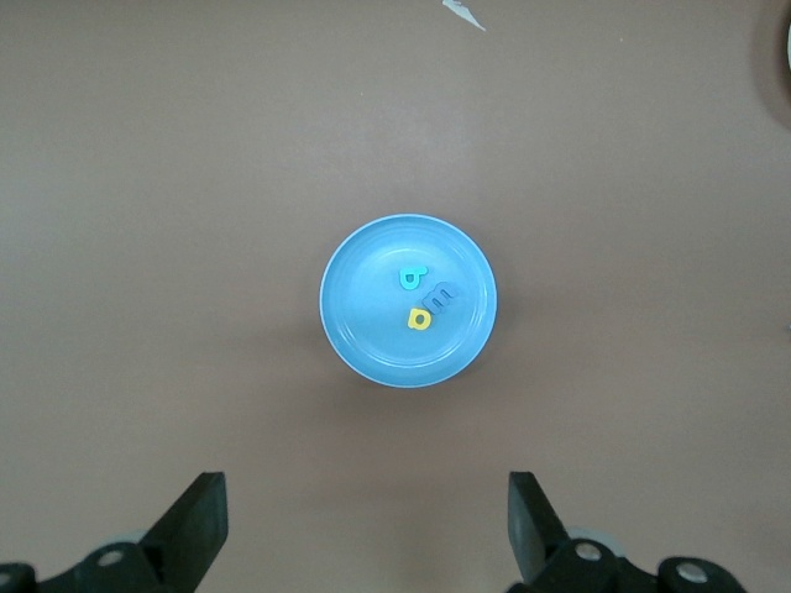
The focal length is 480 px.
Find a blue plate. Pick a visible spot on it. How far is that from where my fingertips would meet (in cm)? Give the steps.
Where the fingertips would meet: at (369, 482), depth ~ 16.4 cm
Blue plate: at (408, 299), depth ~ 55.1 cm
Ahead = object depth - fingertip depth = 55.1 - 16.4 = 38.7 cm
Right of the fingertips ~ 2.1 cm
Down from the fingertips ~ -6.5 cm
Distance = sqrt(ahead**2 + right**2 + down**2) = sqrt(38.7**2 + 2.1**2 + (-6.5)**2) = 39.3 cm
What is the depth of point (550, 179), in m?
0.539
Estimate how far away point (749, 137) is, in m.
0.535
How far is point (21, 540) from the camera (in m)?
0.599
